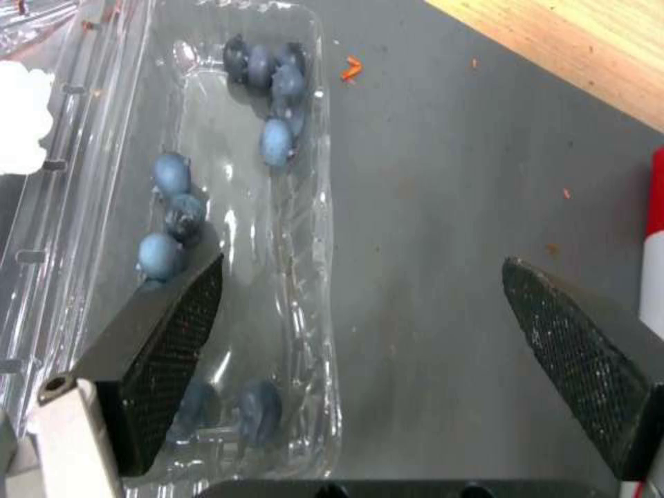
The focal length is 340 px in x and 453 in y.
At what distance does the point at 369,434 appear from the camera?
16.0 centimetres

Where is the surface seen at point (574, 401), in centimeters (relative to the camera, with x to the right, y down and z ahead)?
(6.3, 3.0, 8.8)

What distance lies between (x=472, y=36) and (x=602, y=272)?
16.6cm

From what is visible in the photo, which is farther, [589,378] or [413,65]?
[413,65]

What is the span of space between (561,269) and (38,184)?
28.8 cm

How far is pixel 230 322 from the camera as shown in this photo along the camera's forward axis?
16.8 centimetres

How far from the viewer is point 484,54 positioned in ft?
0.89

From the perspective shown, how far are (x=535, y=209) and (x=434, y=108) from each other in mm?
85

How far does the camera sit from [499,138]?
24.0cm

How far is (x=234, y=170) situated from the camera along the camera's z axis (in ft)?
0.65

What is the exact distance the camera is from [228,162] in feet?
0.65

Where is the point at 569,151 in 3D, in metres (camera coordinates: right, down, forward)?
(0.176, -0.056, 0.248)

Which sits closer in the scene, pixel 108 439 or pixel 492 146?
pixel 108 439

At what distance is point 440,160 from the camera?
22.5 cm

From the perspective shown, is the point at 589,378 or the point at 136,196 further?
the point at 136,196

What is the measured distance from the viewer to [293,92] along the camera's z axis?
21.7 centimetres

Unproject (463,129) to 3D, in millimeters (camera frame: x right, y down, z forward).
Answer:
(93, -64, 238)

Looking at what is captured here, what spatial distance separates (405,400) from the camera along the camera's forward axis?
0.551ft

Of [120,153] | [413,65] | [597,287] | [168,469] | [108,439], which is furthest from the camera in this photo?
[413,65]

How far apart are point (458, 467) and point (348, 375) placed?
62 millimetres

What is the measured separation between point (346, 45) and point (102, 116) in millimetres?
162

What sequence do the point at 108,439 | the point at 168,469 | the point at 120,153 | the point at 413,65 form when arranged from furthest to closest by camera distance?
the point at 413,65
the point at 120,153
the point at 168,469
the point at 108,439

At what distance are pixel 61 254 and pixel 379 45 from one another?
0.22m
